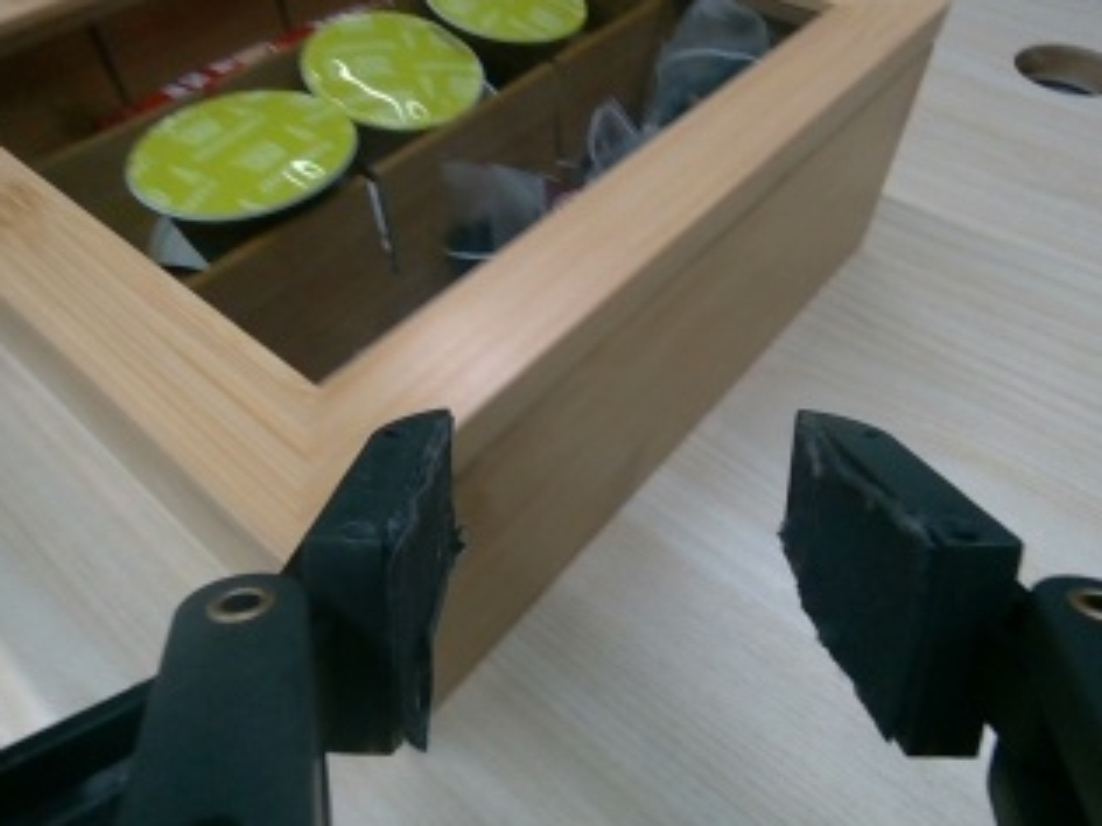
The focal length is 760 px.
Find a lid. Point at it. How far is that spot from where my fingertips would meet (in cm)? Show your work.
Where the fingertips would meet: pixel (614, 474), depth ≈ 11.2 cm
Lid: pixel (243, 152), depth ≈ 17.8 cm
Forward = object depth − fingertip depth = 17.8 − 11.2 = 6.6 cm
Right of the fingertips ≈ -8.2 cm
Down from the fingertips ≈ -7.1 cm
Total distance = √(forward² + right² + down²) = √(6.6² + (-8.2)² + (-7.1)²) = 12.7 cm
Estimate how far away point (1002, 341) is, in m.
0.247
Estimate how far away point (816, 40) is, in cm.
19.8
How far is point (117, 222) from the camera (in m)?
0.210
